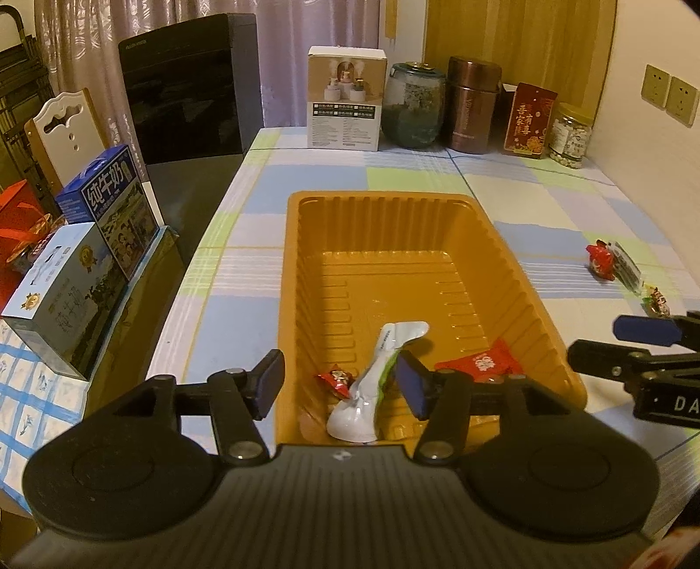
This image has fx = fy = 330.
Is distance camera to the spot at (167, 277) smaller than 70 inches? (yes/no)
Yes
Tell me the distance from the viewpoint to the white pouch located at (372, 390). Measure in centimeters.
21.7 centimeters
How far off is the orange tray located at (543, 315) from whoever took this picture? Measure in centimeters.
22.7 centimeters
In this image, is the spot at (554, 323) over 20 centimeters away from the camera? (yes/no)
Yes
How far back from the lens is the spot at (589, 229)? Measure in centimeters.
42.8 centimeters
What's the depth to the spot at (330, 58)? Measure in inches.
17.7 inches
